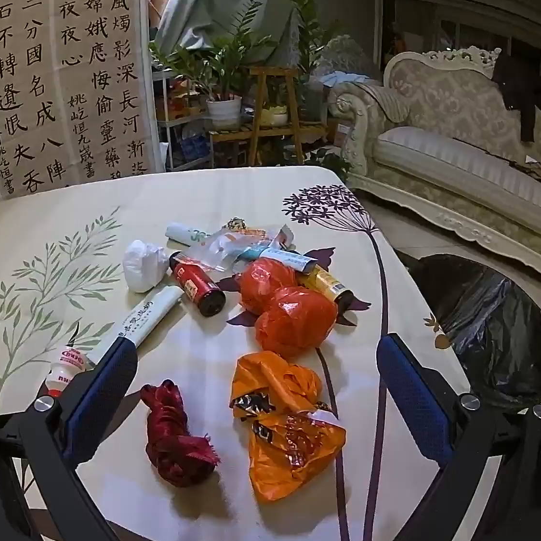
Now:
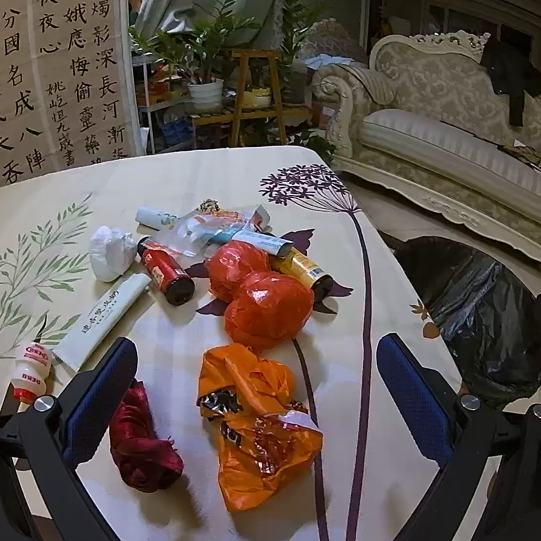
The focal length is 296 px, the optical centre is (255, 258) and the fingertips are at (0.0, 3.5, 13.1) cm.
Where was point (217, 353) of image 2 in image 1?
[251, 359]
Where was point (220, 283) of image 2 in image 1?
[251, 296]
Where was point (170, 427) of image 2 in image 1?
[204, 427]
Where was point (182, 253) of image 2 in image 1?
[214, 268]
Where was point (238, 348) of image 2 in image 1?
[269, 354]
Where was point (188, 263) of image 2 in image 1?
[218, 277]
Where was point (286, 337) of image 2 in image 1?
[311, 347]
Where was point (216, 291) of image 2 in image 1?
[247, 304]
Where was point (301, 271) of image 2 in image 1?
[324, 286]
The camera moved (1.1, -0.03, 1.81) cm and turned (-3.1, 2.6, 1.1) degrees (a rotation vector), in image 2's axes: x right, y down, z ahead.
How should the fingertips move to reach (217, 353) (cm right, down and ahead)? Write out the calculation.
In image 1: (251, 359)
Lens distortion: too large to triangulate
Depth by eye: about 14.0 cm
Right of the camera: about -1.9 cm
Down from the camera: about 4.7 cm
From the fingertips = (right, down, depth) - fingertips = (-1.9, 4.7, 14.0) - (0.0, 3.5, 13.1) = (-1.9, 1.2, 0.9) cm
Would the fingertips close on that exact spot? maybe
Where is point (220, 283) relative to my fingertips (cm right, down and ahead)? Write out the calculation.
In image 1: (251, 296)
Lens distortion: small
Without the rotation = (251, 296) rotated by (3.1, -2.6, -1.1) degrees = (238, 280)
Shift in x = 238 - 220 = 18 px
Pixels from centre = 238 - 255 = -17 px
Depth = (focal length * move right - pixels from centre * move ahead) / shift = (296 * 1.1 - (-17) * 1.81) / 18 = (325.6 - (-30.77)) / 18 = 356.37 / 18 = 19.8 cm
Right of the camera = (x - centre x) * depth / focal length = (220 - 255) * 19.8 / 296 = -2.3 cm
Down from the camera = (y - centre y) * depth / focal length = (283 - 258) * 19.8 / 296 = 1.7 cm
From the fingertips = (right, down, depth) - fingertips = (-2.3, 1.7, 19.8) - (0.0, 3.5, 13.1) = (-2.3, -1.8, 6.7) cm
Would the fingertips close on that exact spot? no
